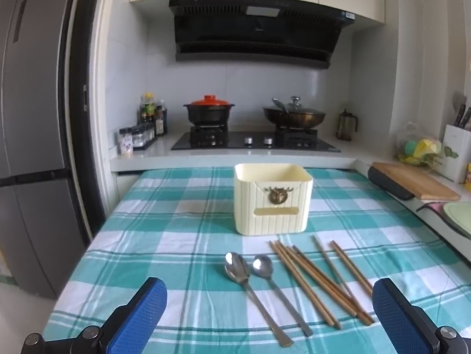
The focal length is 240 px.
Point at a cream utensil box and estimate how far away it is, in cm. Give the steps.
Pixel: (271, 195)
Edge pixels: (234, 199), (310, 199)
Span in the image = 310 - 234 = 76 px
Real span ≈ 15.8 cm
Distance from the camera = focal length · real span / span in the image = 240 · 15.8 / 76 = 49.9 cm
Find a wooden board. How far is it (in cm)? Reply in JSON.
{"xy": [414, 179], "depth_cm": 72.8}
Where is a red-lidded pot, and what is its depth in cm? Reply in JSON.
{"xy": [208, 111], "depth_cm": 100.6}
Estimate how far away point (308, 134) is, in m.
1.138
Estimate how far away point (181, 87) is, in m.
1.213
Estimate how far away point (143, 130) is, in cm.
94.1
